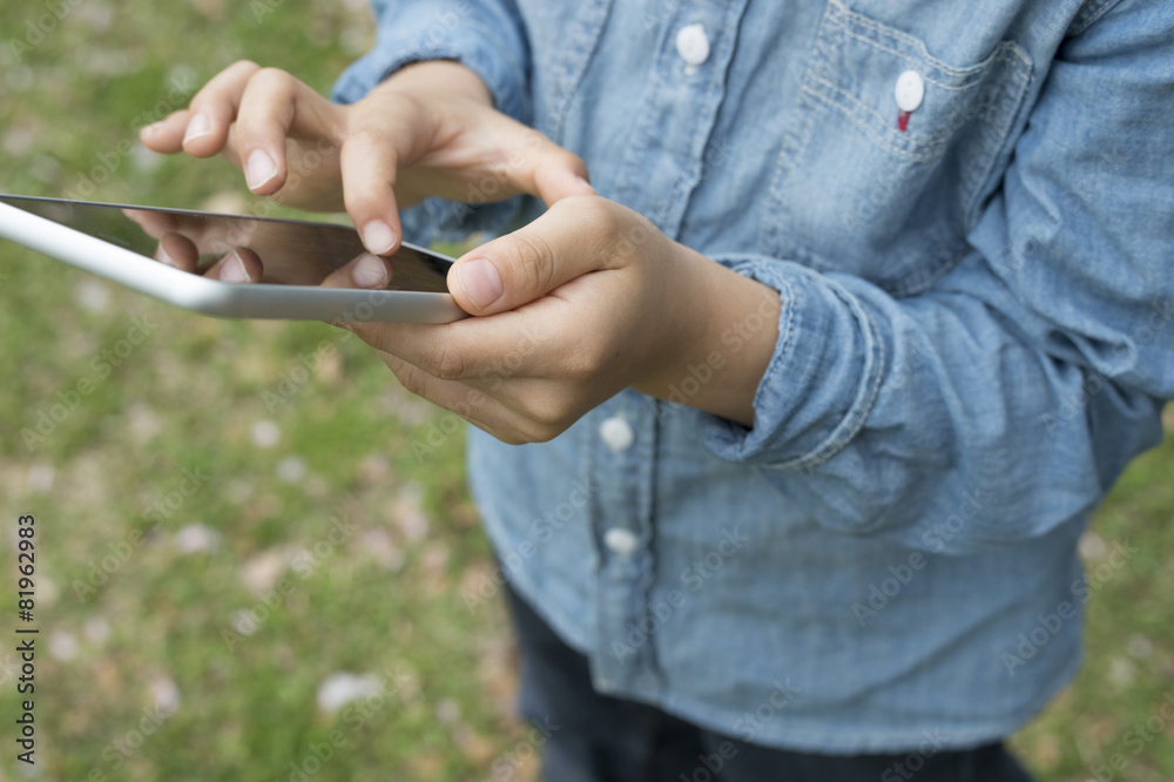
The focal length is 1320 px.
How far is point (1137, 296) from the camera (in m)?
0.452
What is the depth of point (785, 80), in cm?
48.9
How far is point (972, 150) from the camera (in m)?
0.479
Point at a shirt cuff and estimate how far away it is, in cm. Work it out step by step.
Position in the image: (805, 372)
Edges: (787, 469), (822, 276)
Apparent span = sqrt((822 - 787)**2 + (469 - 276)**2) = 196 px
Actual span ~ 7.0 cm
Depth = focal length * actual span / apparent span = 1320 * 7.0 / 196 = 47.1 cm
